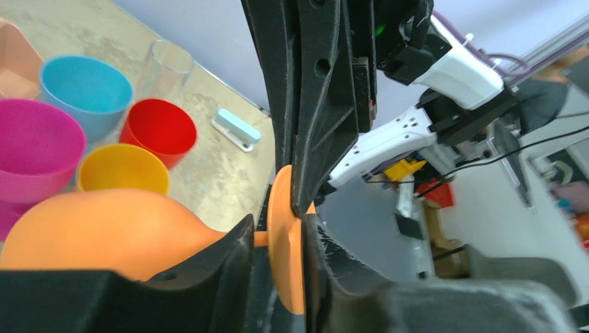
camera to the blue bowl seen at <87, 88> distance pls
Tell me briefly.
Approximately 360 millimeters.

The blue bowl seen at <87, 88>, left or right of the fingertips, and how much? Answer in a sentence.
That's 250 millimeters left.

